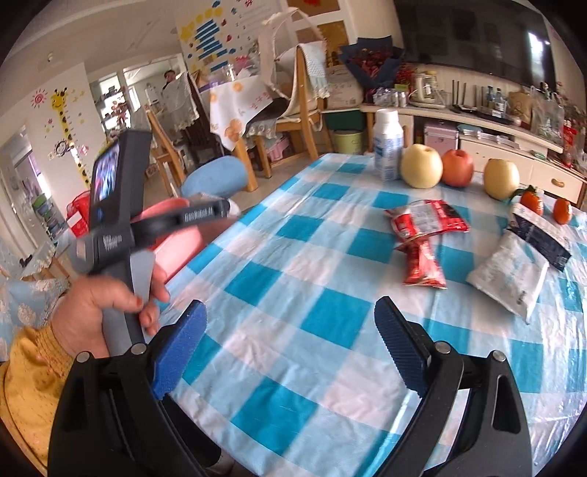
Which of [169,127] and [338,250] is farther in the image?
[169,127]

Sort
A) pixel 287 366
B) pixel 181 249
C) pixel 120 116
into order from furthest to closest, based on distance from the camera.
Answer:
pixel 120 116 → pixel 181 249 → pixel 287 366

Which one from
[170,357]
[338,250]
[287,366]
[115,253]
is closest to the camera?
[170,357]

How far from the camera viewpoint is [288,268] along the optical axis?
27.6cm

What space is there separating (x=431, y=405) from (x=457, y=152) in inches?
17.30

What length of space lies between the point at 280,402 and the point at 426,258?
0.199 meters

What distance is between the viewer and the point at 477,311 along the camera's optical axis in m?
0.164

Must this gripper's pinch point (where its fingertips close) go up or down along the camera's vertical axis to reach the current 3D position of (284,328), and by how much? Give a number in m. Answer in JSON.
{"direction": "down", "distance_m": 0.052}

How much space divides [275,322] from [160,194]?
243.1 cm

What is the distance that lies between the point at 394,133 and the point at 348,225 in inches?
7.73

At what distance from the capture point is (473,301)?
17.5 cm

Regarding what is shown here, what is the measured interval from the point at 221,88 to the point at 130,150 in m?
1.299

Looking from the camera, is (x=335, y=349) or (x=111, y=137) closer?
(x=335, y=349)

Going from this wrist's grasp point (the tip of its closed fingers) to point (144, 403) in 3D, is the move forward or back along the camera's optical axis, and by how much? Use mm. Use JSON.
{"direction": "back", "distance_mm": 88}

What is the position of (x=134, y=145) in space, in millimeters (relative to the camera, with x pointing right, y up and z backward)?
(-129, 78, -142)

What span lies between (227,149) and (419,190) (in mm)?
1312

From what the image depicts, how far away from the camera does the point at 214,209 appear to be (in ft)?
0.618

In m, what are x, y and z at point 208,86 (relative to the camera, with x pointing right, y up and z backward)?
(-0.510, 0.957, -1.102)

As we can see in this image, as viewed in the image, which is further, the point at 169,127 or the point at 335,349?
the point at 169,127

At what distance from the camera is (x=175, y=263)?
0.310 metres

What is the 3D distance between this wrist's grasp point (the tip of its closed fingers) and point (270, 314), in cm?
11.0

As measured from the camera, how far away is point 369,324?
0.195m

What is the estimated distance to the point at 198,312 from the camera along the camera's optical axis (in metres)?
0.101

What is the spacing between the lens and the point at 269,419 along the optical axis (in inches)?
5.54

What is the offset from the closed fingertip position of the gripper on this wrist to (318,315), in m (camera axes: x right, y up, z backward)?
(0.028, -0.040, -0.087)

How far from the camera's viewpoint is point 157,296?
0.614 ft

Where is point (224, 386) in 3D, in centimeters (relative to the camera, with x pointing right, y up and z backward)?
(-6.1, -13.7, -17.0)
